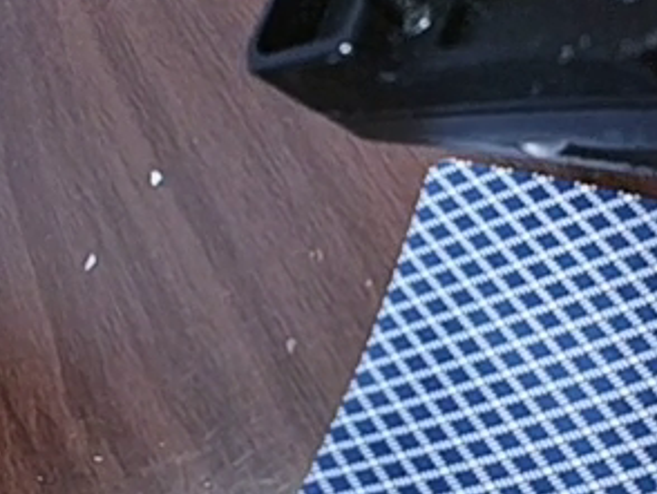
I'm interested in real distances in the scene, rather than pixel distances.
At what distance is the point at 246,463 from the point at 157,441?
20 millimetres

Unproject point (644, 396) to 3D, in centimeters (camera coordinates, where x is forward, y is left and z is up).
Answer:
(8.7, -3.9, -1.8)

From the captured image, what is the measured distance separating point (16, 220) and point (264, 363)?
0.260 feet

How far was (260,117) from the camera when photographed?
0.494ft

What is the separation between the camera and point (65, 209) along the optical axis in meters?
0.164

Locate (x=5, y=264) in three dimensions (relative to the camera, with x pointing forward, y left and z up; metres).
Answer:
(0.166, 0.075, -0.003)

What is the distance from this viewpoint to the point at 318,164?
141 millimetres

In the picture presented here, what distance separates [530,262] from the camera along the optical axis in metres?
0.102

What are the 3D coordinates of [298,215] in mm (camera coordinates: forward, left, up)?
(138, 5, 6)

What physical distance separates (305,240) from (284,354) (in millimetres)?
21

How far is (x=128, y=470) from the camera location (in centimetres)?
13.3

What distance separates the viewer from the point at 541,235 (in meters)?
0.103

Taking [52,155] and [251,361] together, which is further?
[52,155]

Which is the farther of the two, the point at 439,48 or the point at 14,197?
the point at 14,197

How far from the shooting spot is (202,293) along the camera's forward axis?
0.461 ft

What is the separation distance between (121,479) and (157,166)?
0.065 meters

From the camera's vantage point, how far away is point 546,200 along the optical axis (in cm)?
10.4

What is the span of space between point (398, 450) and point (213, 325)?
0.168ft

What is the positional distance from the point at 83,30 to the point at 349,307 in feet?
0.365

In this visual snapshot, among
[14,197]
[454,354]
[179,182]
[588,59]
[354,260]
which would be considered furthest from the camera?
[14,197]

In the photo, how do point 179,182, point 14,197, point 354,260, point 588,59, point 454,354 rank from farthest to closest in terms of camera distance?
point 14,197 → point 179,182 → point 354,260 → point 454,354 → point 588,59

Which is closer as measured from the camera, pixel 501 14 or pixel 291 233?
pixel 501 14

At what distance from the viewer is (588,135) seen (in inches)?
2.31
